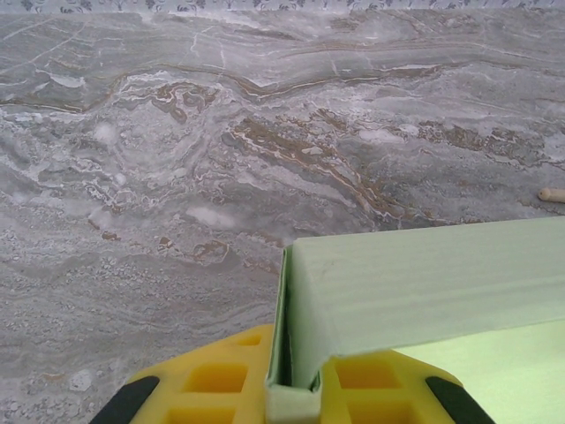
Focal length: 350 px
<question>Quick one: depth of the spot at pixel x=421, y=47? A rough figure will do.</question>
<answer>Estimated at 37 cm.</answer>
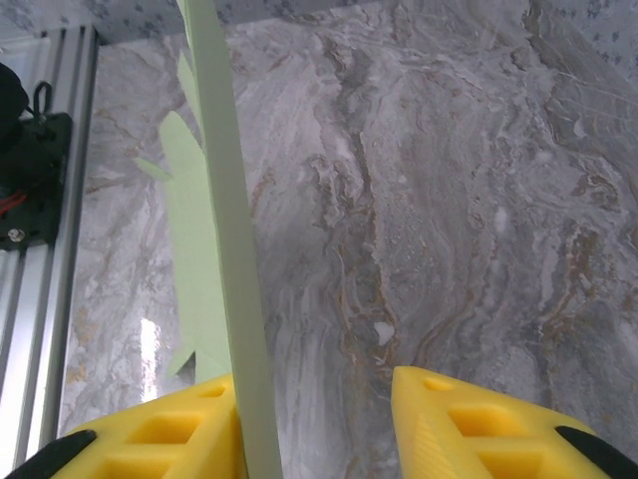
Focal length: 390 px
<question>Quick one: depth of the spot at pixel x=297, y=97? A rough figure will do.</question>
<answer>Estimated at 52 cm.</answer>
